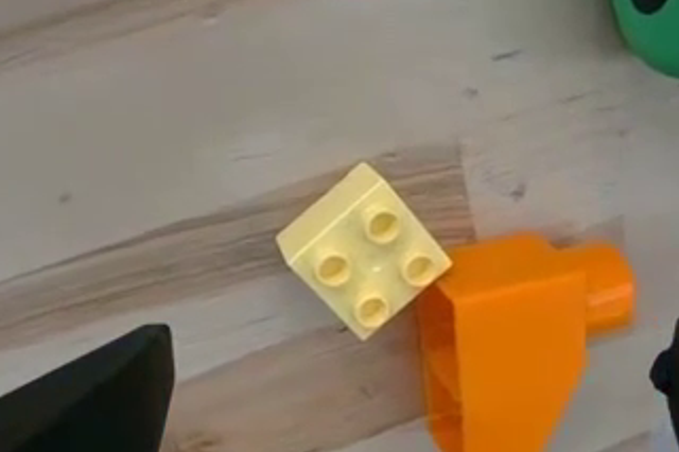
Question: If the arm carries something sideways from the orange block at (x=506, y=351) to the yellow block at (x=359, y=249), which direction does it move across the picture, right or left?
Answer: left

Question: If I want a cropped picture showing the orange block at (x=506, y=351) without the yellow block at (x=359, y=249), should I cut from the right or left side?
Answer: left

